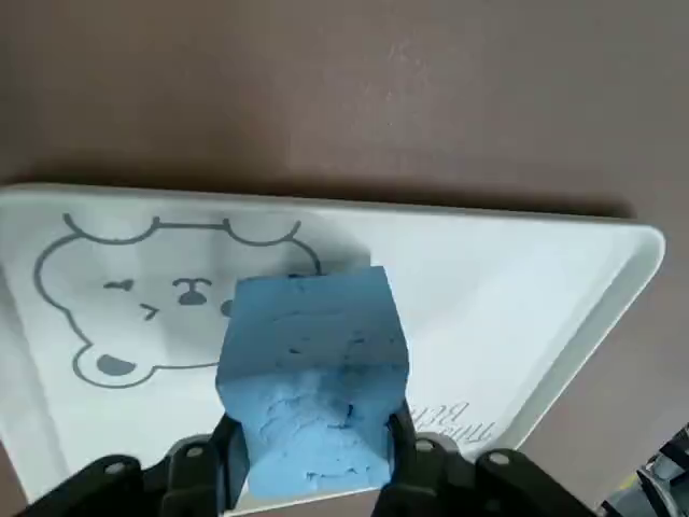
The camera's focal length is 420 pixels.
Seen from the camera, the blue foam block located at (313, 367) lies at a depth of 122 mm.
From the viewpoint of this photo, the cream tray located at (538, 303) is 228 mm away.
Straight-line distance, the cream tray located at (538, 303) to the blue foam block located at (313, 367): 157 mm.
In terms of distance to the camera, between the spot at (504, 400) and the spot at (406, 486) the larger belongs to the spot at (504, 400).
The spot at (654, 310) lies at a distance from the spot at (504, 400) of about 114 mm.
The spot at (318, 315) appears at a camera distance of 138 mm.
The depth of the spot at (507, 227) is 188 mm.
